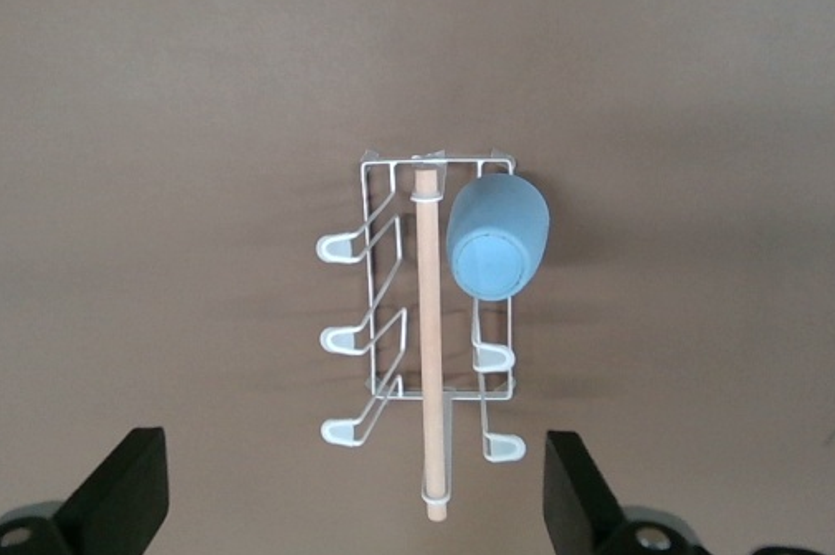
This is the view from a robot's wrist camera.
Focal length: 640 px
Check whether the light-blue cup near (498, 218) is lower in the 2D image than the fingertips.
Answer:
No.
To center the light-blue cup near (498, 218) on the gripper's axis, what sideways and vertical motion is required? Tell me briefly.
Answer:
It's 7.9 centimetres to the right and 4.4 centimetres up.
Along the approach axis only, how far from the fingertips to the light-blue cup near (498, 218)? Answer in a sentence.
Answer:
Along where the gripper points, the separation between its tips and the light-blue cup near (498, 218) is 27.4 centimetres.
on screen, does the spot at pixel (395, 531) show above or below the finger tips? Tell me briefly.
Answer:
The spot at pixel (395, 531) appears below the finger tips in the camera image.
